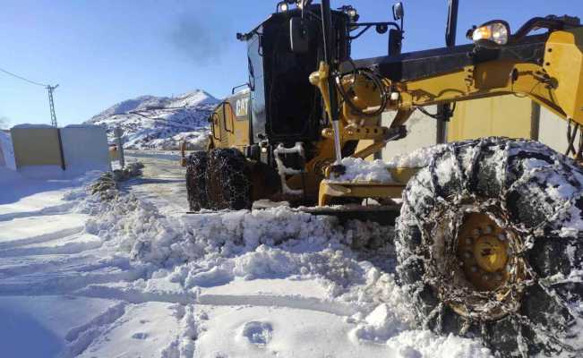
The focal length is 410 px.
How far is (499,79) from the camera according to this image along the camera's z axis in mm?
2443

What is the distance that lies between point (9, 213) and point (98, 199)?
141 centimetres

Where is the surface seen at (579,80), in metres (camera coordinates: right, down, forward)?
(1.42, -0.49, 2.00)

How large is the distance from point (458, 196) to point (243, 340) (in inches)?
54.4

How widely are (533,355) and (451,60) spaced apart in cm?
188

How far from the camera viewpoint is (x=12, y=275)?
3.42m

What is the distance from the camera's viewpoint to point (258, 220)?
12.6 feet

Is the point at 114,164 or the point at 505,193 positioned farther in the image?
the point at 114,164

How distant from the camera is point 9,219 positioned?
645cm

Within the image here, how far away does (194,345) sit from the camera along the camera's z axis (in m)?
2.21

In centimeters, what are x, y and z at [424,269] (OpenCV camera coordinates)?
(73, 50, 222)

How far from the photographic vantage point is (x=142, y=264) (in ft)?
11.3

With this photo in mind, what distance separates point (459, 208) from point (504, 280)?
1.29 feet

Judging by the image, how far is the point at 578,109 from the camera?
2.03 meters

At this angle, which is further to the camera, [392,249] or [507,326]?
[392,249]

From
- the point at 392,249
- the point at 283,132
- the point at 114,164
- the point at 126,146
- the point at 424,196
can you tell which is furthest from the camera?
the point at 126,146

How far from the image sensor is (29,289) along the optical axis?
300 cm

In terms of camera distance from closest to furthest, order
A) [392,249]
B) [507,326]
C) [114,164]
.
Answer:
1. [507,326]
2. [392,249]
3. [114,164]

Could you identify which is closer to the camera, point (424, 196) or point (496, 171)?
point (496, 171)

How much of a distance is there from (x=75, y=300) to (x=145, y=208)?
236cm

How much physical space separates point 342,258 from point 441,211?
145 cm

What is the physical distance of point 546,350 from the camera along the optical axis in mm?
1662

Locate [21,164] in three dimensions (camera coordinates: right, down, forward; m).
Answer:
(-9.79, -0.53, 14.67)
